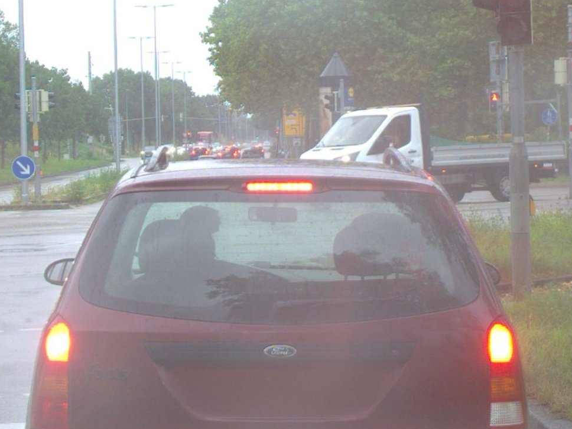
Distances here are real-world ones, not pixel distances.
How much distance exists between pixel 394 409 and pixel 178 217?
2.86 ft

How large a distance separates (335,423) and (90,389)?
744 millimetres

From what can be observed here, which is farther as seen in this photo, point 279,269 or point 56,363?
point 56,363

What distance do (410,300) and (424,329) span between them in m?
0.10

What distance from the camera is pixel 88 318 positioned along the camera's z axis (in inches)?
243

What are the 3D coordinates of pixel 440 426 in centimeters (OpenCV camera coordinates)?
(46, 63, 609)

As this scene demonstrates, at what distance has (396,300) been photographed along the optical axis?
20.1 feet

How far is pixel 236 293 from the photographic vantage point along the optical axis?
612cm

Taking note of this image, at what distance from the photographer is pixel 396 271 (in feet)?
20.2

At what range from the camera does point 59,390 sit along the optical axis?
615 centimetres

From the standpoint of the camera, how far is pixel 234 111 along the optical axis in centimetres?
608

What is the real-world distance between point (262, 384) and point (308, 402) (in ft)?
0.50

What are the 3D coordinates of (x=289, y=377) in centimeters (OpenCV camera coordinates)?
(1, 49, 606)

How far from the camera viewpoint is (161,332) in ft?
20.0

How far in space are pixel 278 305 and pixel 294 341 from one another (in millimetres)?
119

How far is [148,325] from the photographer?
617 centimetres

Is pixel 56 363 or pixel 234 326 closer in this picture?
pixel 234 326

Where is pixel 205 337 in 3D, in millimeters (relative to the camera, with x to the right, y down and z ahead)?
(-244, 370, 6131)

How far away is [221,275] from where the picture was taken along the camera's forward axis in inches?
241

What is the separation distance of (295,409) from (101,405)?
0.59 metres
